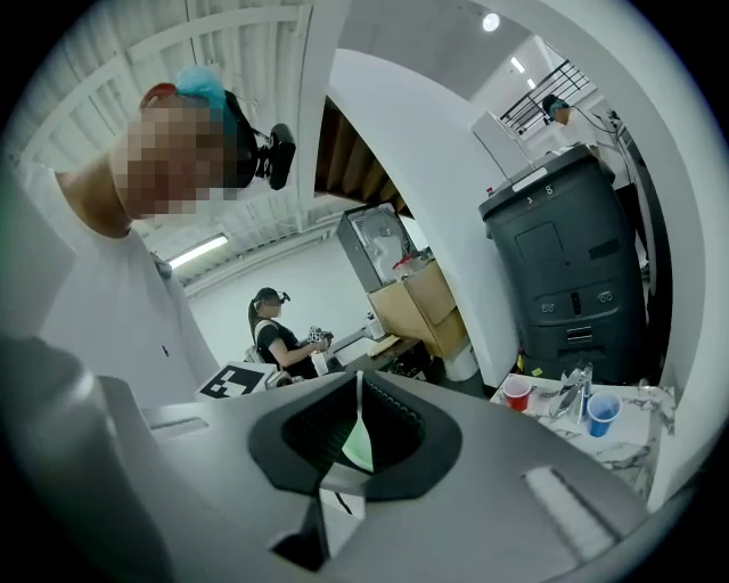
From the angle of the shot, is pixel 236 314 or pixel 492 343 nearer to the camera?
pixel 492 343

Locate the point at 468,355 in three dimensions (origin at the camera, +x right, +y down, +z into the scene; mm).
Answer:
(742, 478, 1061)

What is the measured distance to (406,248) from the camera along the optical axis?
5.519 ft

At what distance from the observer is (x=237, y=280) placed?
9.863ft

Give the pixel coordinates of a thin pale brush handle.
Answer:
(359, 399)

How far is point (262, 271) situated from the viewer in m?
3.166

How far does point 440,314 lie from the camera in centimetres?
81.0

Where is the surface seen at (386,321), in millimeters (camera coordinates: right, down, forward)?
(162, 236, 1193)

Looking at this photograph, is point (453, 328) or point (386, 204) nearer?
point (453, 328)

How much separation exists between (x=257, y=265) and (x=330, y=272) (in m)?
1.494

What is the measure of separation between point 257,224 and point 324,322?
2118mm

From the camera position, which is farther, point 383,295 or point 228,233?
point 228,233

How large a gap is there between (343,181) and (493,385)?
103.04 inches

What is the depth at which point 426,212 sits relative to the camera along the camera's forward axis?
0.733 m

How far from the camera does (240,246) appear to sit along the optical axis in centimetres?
268.7

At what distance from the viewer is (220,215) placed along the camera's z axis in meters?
1.766

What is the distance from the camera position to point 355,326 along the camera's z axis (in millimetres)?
3399

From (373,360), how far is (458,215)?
89.8cm
